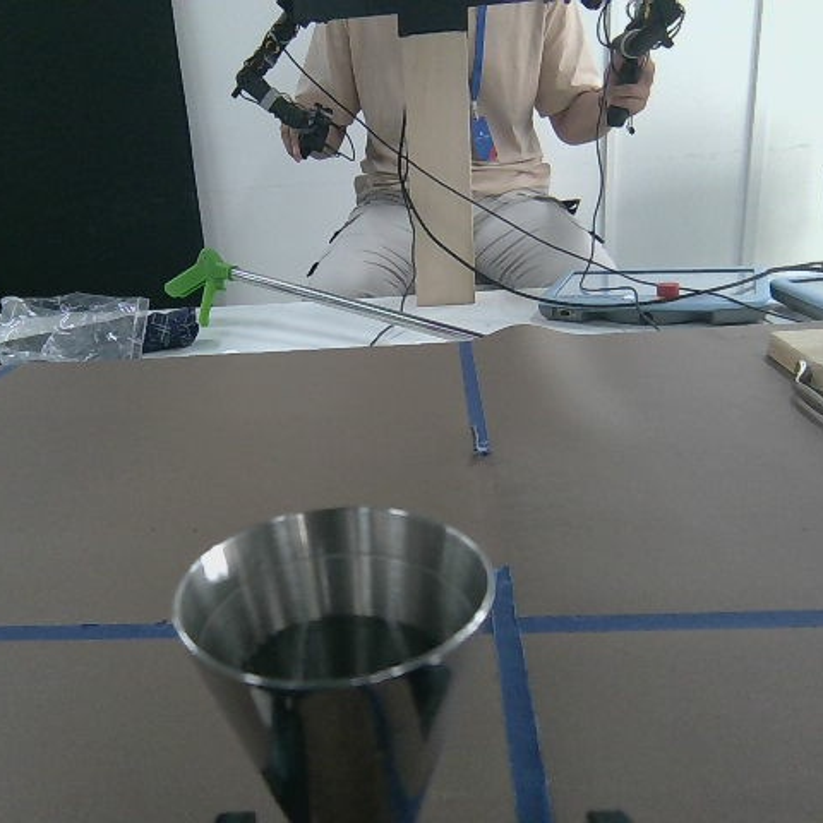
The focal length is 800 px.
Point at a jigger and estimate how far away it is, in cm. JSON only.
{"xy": [323, 621], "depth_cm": 14.3}
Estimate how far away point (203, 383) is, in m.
0.62
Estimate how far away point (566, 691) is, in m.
0.26
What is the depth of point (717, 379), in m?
0.53
